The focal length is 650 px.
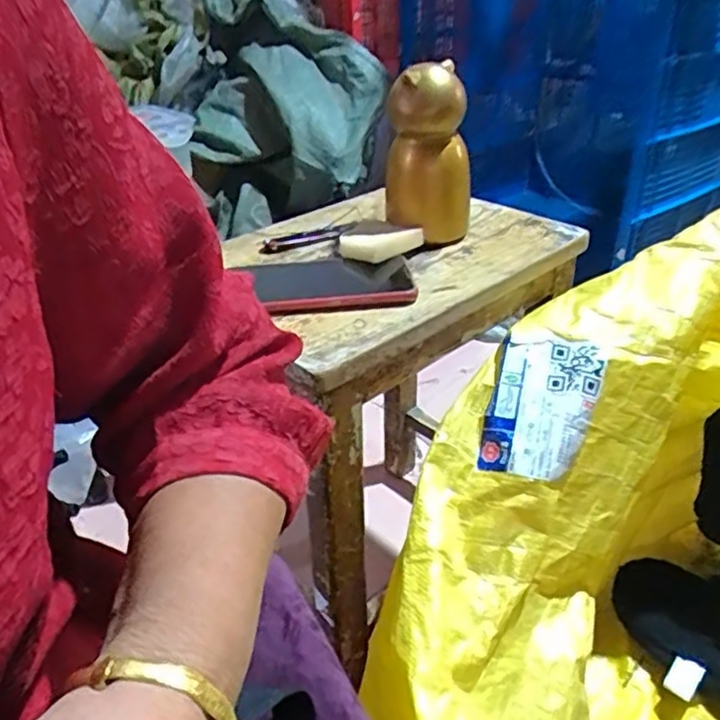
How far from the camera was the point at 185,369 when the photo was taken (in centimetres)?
25.8

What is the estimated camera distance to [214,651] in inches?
7.04

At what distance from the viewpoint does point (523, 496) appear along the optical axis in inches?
20.72

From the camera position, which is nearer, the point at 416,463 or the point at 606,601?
the point at 606,601

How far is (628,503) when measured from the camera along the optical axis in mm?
573

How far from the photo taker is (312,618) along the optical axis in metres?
0.46

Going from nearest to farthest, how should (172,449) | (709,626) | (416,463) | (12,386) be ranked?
(12,386) < (172,449) < (709,626) < (416,463)

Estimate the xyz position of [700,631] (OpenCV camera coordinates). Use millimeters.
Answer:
(367, 292, 698)

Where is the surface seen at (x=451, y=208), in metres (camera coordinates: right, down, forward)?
(0.090, -0.150, 0.645)

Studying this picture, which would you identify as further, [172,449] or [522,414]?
[522,414]

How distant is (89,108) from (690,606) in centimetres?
76.0

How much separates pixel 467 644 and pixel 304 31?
1465 millimetres

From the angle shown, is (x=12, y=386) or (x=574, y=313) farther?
(x=574, y=313)

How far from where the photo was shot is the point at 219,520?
224 millimetres

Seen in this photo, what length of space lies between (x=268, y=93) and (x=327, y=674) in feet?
4.64

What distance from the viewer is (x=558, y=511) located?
0.55 meters

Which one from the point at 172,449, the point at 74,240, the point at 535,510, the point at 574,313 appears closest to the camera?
the point at 74,240

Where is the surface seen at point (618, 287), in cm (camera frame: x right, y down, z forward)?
(24.9, -7.0, 62.6)

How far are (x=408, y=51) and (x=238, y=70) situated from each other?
0.47 m

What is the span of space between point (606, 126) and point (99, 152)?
1.79 metres

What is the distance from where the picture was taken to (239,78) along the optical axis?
5.273ft

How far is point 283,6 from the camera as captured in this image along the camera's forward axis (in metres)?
1.58

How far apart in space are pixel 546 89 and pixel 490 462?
2.07 metres
